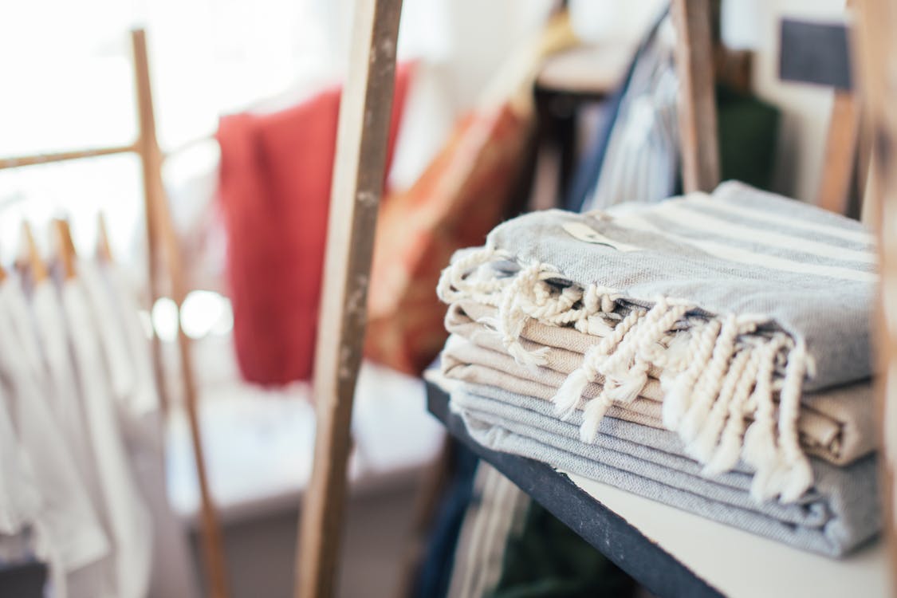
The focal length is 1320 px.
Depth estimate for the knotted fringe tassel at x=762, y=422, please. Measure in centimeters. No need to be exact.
approximately 85 cm
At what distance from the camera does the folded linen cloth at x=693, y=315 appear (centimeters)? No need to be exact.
approximately 90 cm
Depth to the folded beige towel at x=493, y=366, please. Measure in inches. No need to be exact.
approximately 40 in
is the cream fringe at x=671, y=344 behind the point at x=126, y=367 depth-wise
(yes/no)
no
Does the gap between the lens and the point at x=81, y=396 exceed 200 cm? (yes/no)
no
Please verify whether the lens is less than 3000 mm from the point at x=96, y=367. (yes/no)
yes
